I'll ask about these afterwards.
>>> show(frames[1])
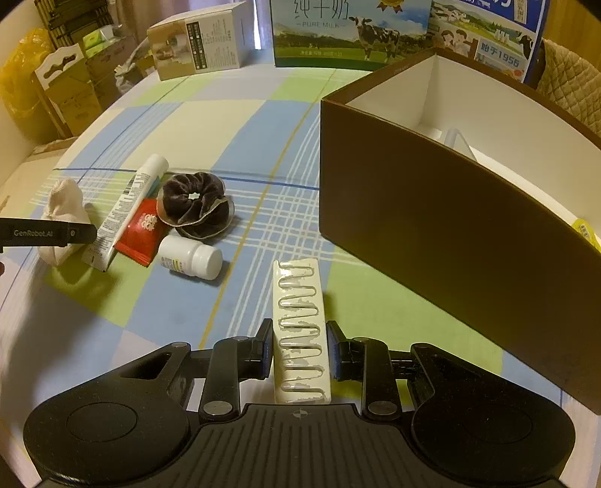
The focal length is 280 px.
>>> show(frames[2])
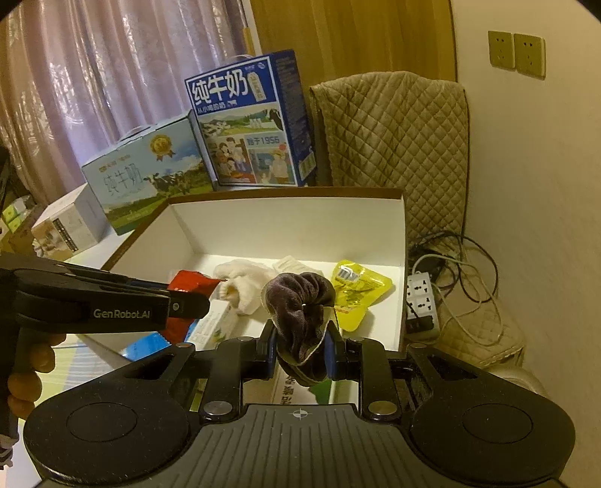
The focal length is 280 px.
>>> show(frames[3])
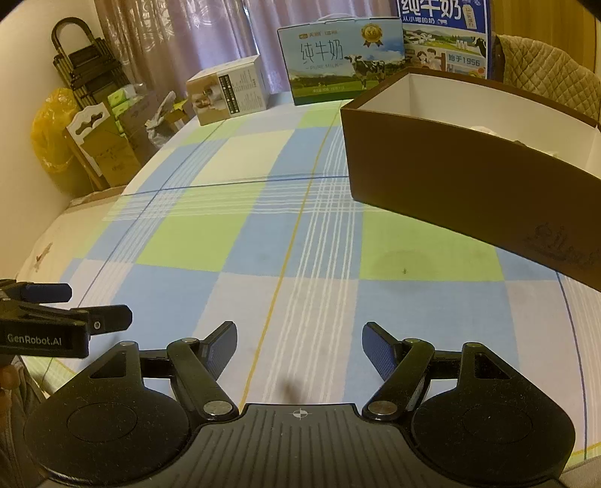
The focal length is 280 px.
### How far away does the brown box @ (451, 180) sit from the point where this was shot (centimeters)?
around 23 cm

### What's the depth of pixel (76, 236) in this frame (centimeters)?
around 102 cm

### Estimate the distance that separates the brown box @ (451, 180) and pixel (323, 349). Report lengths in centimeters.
around 19 cm

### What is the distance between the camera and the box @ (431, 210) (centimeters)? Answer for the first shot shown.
around 14 cm

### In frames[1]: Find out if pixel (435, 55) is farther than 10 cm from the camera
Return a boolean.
true

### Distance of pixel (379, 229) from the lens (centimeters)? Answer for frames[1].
around 18 cm

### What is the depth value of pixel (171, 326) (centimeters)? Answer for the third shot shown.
around 26 cm

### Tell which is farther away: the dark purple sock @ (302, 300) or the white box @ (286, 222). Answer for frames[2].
the white box

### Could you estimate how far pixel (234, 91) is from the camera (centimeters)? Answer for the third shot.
around 58 cm

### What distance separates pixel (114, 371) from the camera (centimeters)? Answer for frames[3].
around 7 cm

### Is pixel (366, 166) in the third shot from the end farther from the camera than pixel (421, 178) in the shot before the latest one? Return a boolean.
false

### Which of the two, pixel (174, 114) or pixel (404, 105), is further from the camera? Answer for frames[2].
pixel (174, 114)

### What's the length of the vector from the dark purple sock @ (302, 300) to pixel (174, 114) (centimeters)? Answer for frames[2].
around 153 cm

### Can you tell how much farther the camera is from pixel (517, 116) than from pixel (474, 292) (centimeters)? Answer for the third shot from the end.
around 7 cm

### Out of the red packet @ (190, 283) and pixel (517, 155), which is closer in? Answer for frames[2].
the red packet @ (190, 283)

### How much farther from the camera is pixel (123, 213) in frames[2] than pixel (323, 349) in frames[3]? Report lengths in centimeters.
34 cm

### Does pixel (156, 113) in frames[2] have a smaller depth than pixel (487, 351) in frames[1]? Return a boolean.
false

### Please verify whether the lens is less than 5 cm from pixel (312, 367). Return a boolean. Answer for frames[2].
false

